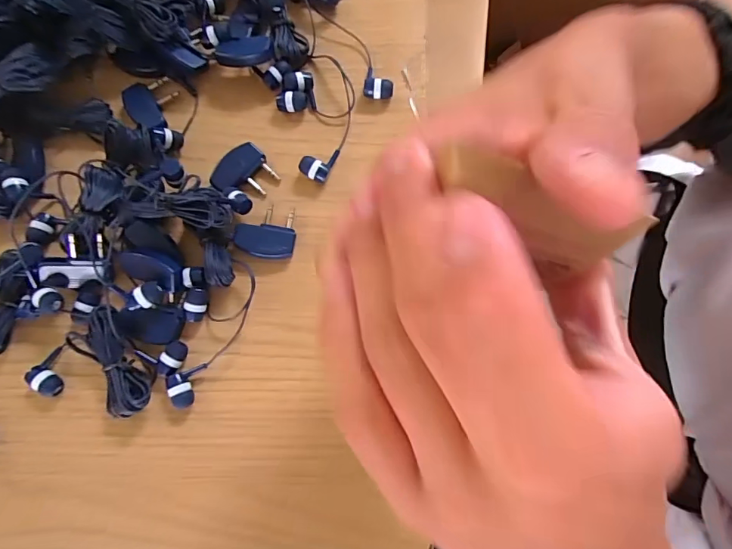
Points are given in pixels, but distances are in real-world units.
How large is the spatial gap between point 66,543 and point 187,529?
0.063 meters

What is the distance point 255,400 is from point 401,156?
173 millimetres

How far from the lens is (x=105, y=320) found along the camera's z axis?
0.230m

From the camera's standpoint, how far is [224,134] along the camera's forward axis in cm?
27.8

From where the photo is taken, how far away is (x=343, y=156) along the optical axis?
27.4 cm

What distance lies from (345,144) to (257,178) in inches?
2.28

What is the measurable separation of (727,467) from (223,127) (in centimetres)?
36.6

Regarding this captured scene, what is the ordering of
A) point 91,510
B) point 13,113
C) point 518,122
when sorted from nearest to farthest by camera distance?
point 518,122 < point 91,510 < point 13,113

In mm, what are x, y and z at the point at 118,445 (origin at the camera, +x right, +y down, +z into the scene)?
(-134, 93, 238)

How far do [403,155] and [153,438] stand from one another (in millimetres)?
212

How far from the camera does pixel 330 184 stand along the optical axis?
27.1cm

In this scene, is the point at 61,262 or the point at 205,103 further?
the point at 205,103

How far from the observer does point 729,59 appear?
215 millimetres

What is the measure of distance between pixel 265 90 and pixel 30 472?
258 mm

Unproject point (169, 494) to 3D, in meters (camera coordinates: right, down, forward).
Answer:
(-0.104, 0.117, 0.234)

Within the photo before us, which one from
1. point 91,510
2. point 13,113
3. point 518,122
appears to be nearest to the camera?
point 518,122

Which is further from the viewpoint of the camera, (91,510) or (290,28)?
(290,28)

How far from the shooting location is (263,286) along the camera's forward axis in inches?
10.09

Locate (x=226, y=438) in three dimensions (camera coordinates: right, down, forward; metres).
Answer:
(-0.076, 0.089, 0.239)

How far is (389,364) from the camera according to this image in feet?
0.354

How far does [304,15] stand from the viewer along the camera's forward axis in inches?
11.68

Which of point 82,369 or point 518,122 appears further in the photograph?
point 82,369

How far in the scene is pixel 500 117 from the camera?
0.134 metres
